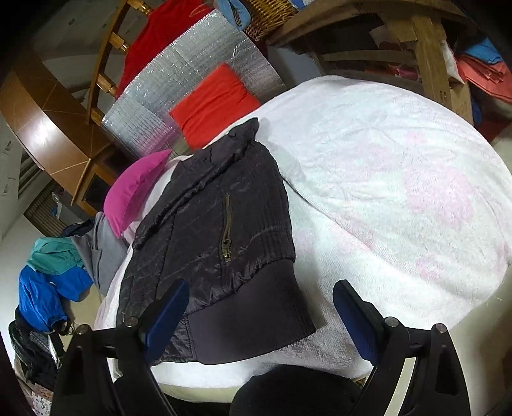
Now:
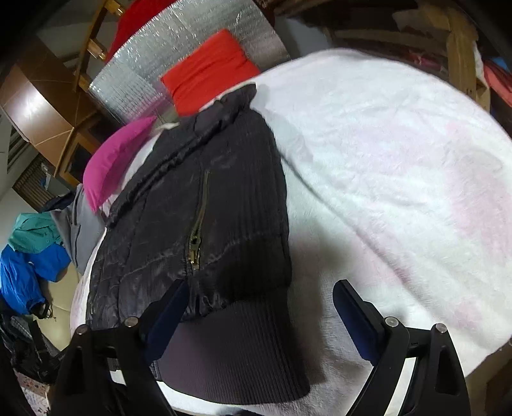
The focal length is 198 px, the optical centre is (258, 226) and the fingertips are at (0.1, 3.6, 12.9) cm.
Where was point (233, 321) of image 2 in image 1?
[258, 287]
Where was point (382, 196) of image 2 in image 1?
[353, 196]
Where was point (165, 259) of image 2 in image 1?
[202, 259]
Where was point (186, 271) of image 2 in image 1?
[220, 264]
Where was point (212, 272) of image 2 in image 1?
[242, 257]
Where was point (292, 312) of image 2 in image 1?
[297, 277]
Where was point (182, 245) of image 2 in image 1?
[216, 247]
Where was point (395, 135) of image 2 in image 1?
[364, 152]
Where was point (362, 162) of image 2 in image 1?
[339, 176]
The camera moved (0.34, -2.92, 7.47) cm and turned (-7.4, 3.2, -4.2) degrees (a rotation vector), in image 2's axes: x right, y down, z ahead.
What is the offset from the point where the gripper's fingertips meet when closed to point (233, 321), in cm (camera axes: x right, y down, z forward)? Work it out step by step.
Same point in image 1: (258, 287)
Lens distortion: too large to triangulate
Depth by eye: about 12.2 cm
Right of the camera: about -1.7 cm
Down from the camera: about 6.4 cm
Offset = (right, down, depth) - fingertips = (-1.7, 6.4, 12.2) - (0.1, 3.6, 12.9) = (-1.8, 2.8, -0.7) cm
Would closing now pinch that exact spot? no
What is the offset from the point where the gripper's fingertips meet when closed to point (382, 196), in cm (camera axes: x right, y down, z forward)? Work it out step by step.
Same point in image 1: (353, 196)
Lens distortion: too large to triangulate
Depth by eye: about 12.4 cm
Right of the camera: about 9.2 cm
Down from the camera: about -2.2 cm
Offset = (right, down, depth) - fingertips = (9.2, -2.2, 12.4) - (0.1, 3.6, 12.9) = (9.1, -5.8, -0.5) cm
Would closing now pinch that exact spot? no
